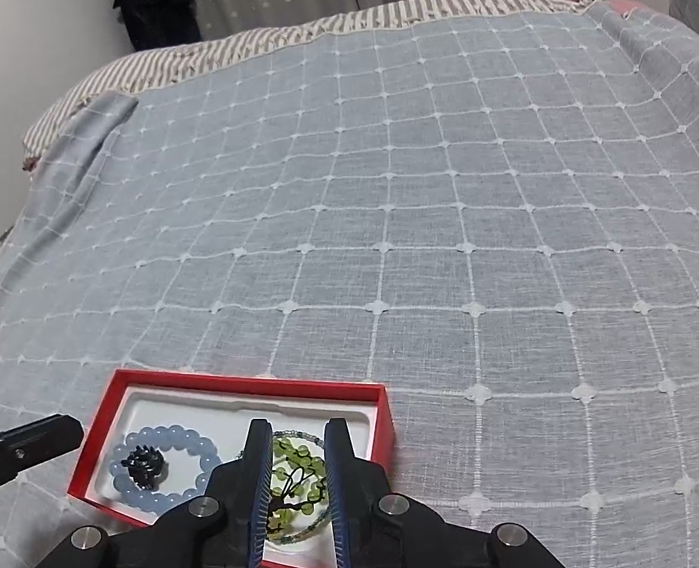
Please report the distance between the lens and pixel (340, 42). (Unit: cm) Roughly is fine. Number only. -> 65
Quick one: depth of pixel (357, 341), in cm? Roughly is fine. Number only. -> 28
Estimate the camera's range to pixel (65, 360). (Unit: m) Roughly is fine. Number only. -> 0.33
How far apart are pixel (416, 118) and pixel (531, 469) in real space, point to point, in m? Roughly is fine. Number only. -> 0.48
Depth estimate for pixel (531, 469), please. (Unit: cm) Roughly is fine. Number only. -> 19
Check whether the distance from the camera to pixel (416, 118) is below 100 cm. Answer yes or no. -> yes
